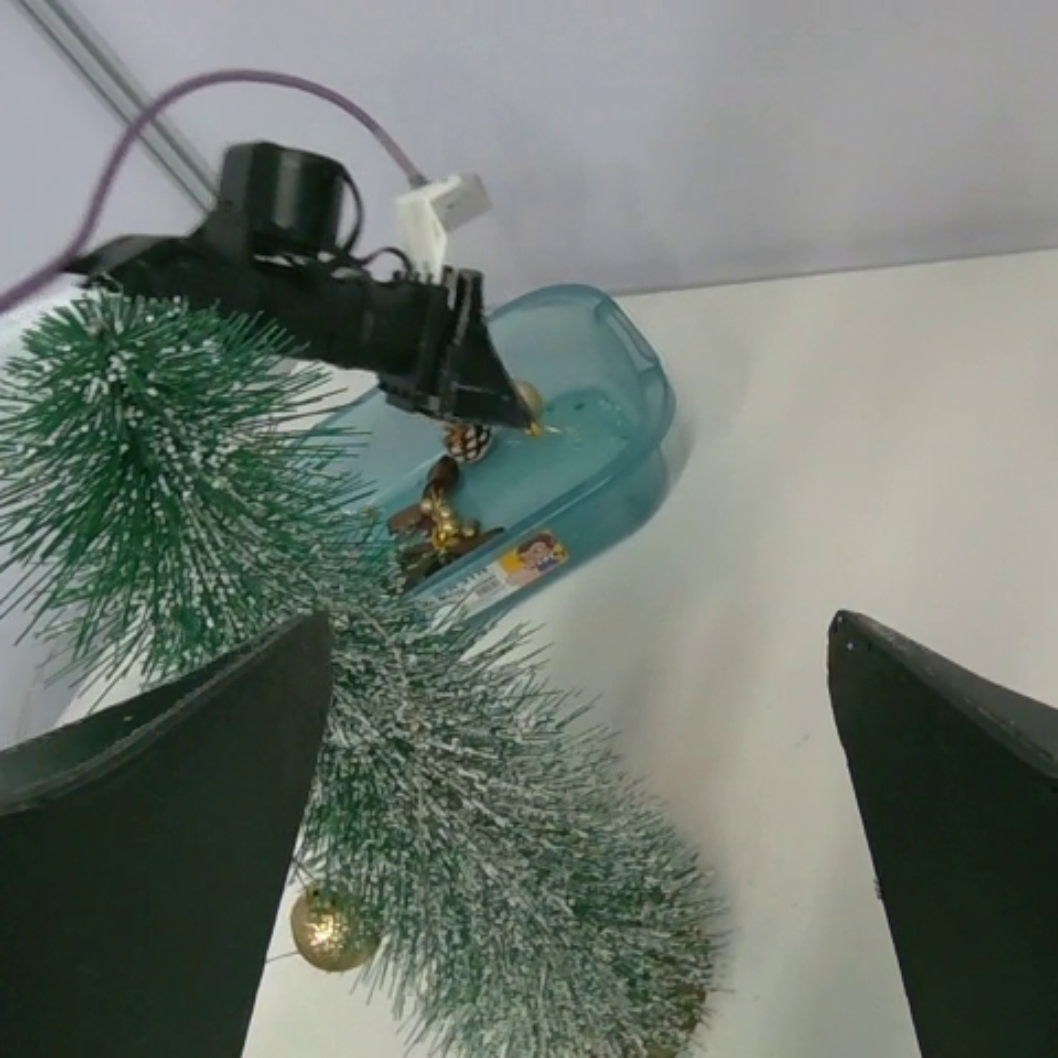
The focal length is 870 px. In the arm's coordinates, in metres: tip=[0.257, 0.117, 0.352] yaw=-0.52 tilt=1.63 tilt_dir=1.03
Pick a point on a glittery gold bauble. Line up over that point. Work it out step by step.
Glittery gold bauble: pixel (331, 937)
Spot straight below the gripper: (912, 1044)
Gap right in the image ≈ -0.192 m
Gap up in the image ≈ 0.023 m
Image right, in the arm's axes = (cos(yaw), sin(yaw)) = (cos(-0.52), sin(-0.52)) = (0.868, -0.497)
Image up, in the arm's axes = (-sin(yaw), cos(yaw)) = (0.497, 0.868)
Move = gap right * image right + gap up * image up = -0.192 * (0.868, -0.497) + 0.023 * (0.497, 0.868) = (-0.155, 0.115) m
New position = tip + move = (0.257, 0.117) + (-0.155, 0.115) = (0.102, 0.232) m
Distance to move = sqrt((-0.155)^2 + 0.115^2) = 0.193 m
Lined up before moving (within 0.02 m)? 0.193 >= 0.02, so no
